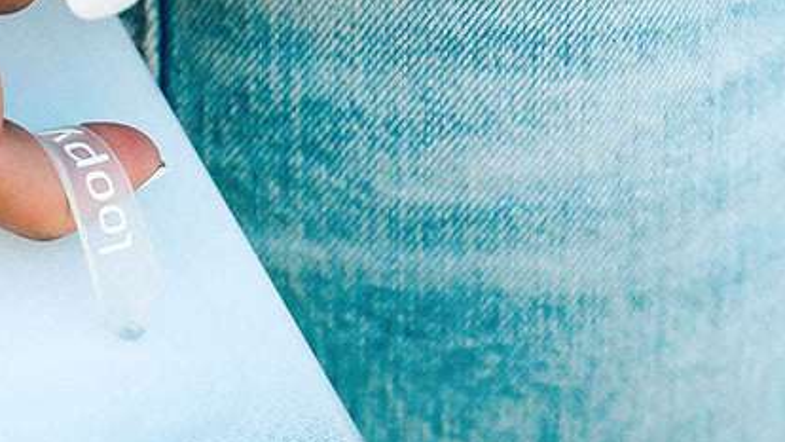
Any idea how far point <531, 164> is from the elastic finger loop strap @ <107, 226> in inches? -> 2.9 inches.
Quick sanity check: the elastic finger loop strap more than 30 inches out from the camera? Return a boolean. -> False
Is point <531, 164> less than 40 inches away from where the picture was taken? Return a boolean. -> True
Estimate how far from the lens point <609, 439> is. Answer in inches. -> 20.6 inches.
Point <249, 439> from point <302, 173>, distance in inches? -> 1.9 inches.
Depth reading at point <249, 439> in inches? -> 19.4 inches.
